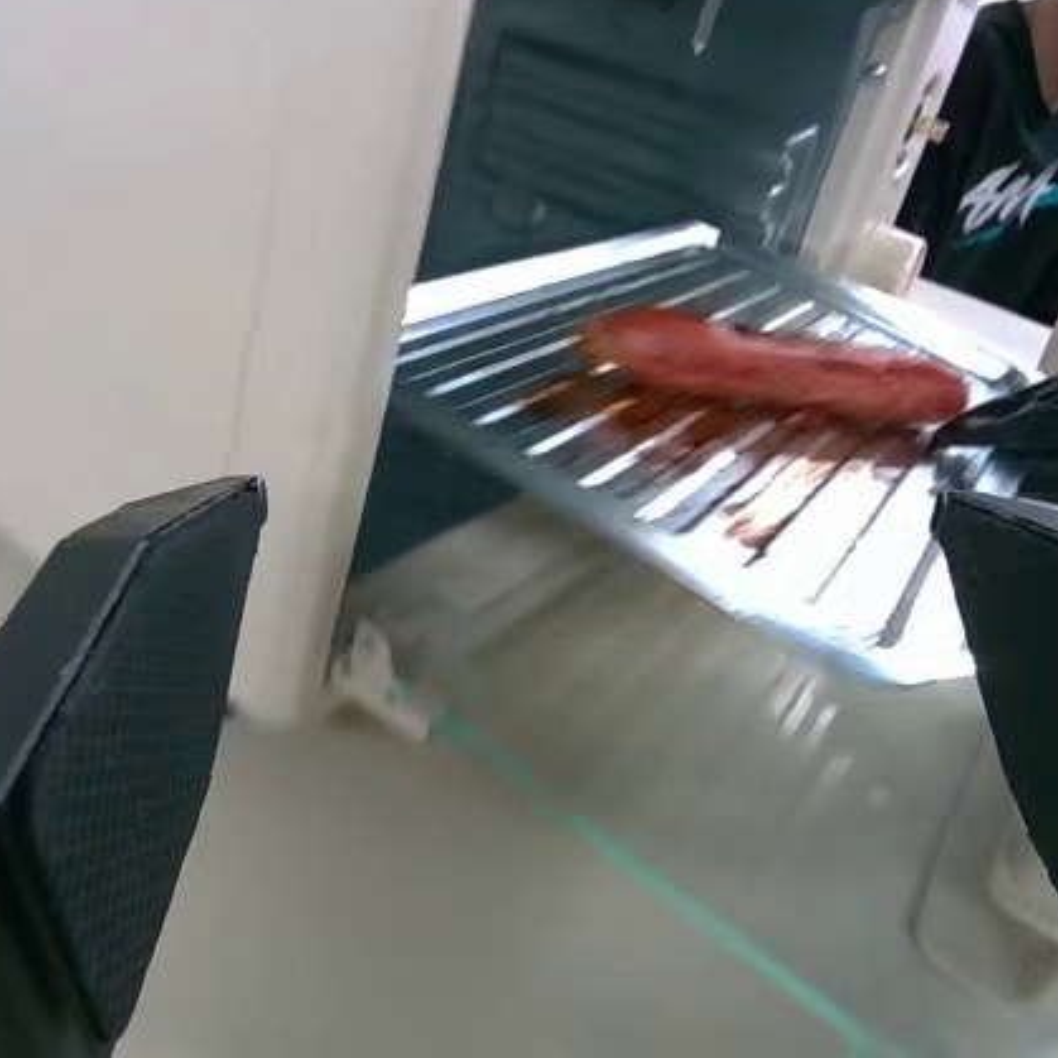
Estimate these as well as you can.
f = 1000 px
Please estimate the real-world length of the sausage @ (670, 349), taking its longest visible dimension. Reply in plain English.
My estimate is 11.6 centimetres.
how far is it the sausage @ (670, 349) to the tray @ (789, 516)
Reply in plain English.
Best guess: 6.6 centimetres.
